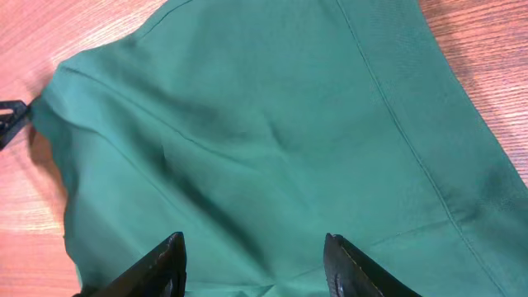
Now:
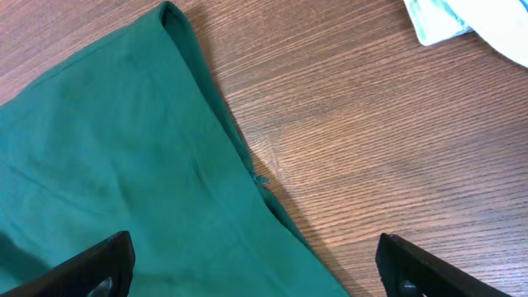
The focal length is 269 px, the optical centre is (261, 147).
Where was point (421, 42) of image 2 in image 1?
out of view
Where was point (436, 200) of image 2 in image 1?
out of view
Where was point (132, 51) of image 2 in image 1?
out of view
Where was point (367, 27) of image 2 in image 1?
out of view
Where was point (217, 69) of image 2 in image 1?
out of view
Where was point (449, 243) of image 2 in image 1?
out of view
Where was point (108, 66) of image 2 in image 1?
out of view
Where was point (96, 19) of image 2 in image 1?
out of view
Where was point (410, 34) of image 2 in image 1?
out of view
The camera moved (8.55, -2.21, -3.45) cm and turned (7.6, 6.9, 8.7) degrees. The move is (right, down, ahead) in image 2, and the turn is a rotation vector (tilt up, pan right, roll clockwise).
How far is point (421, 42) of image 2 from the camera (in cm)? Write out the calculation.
Match in image 1: out of view, so can't triangulate
Depth ≈ 18.5 cm
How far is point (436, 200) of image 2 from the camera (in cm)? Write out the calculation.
Match in image 1: out of view, so can't triangulate
Depth ≈ 18.6 cm
